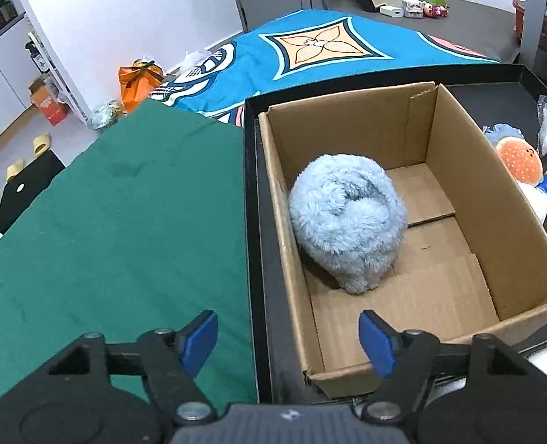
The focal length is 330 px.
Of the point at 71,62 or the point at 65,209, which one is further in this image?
the point at 71,62

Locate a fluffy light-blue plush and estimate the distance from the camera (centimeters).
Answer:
(347, 224), 20.3 centimeters

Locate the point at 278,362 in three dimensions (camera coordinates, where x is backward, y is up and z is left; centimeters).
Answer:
(-22.6, -10.5, -0.3)

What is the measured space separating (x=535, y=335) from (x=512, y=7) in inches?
37.24

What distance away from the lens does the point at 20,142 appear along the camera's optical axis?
1.658 m

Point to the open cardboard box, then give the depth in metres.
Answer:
(524, 248), 0.157 metres

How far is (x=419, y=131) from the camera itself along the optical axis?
0.260m

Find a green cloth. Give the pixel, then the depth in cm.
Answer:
(111, 226), 36.3 cm

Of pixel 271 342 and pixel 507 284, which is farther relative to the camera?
pixel 271 342

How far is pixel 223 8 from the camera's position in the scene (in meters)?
1.410

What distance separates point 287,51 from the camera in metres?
0.507

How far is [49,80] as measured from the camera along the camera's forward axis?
141.2cm

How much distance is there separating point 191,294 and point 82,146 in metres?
1.425

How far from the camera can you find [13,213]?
2.735 feet

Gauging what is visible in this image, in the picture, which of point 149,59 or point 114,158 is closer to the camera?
point 114,158

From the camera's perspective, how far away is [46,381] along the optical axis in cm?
5.8

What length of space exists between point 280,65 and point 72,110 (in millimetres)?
1531

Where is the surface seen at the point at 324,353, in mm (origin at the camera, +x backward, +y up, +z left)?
(-216, -94, -36)

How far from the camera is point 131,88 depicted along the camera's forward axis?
1.176 m

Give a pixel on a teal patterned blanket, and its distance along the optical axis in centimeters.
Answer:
(319, 46), 49.6 centimeters

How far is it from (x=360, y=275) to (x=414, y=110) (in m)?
0.147
